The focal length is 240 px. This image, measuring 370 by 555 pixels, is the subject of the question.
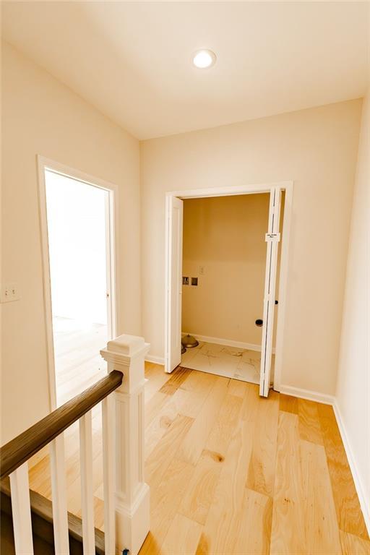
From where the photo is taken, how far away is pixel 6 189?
158 centimetres

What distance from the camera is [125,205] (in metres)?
2.80

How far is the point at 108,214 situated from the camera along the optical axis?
261cm

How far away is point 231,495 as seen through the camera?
4.91 feet

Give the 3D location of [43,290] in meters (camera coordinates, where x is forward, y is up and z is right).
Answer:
(1.87, -0.10, -1.08)

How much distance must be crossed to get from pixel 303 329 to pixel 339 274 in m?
0.63

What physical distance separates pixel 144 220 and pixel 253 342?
2.35 m

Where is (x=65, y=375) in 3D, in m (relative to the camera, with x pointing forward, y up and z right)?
(2.91, -1.16, -1.42)

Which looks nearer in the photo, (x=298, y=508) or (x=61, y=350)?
(x=298, y=508)

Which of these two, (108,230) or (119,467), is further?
(108,230)

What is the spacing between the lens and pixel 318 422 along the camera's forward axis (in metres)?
2.15

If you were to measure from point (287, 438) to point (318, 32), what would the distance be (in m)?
2.80

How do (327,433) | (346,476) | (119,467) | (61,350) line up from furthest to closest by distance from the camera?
(61,350) → (327,433) → (346,476) → (119,467)

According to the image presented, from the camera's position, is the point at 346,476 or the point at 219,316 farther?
the point at 219,316

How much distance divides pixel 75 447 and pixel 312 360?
2.25 meters

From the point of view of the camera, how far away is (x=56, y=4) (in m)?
1.31

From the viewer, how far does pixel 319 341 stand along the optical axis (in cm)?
241

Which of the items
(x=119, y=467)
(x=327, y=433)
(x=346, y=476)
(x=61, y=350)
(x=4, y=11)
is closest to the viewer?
(x=119, y=467)

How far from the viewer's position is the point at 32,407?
182 centimetres

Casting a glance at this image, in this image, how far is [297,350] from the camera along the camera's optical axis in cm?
250

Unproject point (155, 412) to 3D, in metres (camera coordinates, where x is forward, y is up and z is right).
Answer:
(2.25, -1.24, -0.27)

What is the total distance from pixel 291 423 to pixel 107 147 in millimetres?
3105

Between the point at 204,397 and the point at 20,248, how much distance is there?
2094 millimetres
